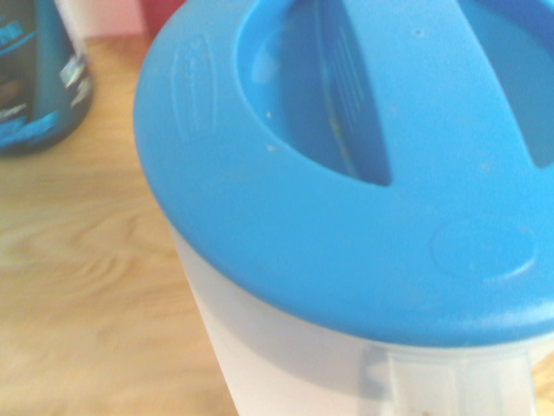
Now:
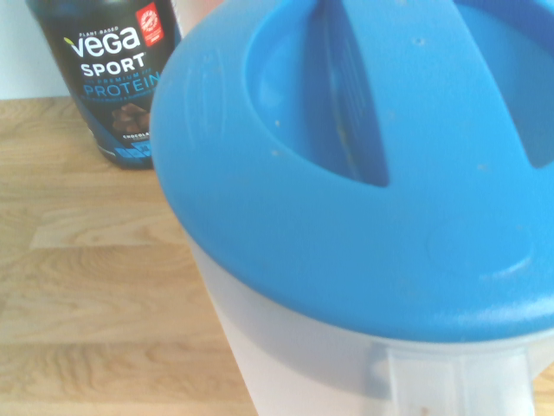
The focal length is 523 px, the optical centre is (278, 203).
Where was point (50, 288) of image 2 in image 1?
out of view
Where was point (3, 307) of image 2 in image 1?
out of view
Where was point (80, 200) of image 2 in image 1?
out of view
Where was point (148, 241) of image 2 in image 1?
[31, 280]
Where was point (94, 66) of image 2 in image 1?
out of view
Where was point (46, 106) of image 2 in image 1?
out of view
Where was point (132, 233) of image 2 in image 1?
[5, 270]
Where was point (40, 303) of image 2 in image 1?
out of view
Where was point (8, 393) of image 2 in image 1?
out of view
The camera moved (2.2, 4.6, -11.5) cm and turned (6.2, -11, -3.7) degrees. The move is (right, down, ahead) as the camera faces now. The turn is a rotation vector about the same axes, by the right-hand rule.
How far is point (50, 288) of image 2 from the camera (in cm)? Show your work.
Same point in image 1: out of view, so can't triangulate
Depth ≈ 44.8 cm
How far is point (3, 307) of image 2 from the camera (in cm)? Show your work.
Same point in image 1: out of view, so can't triangulate
Depth ≈ 44.0 cm
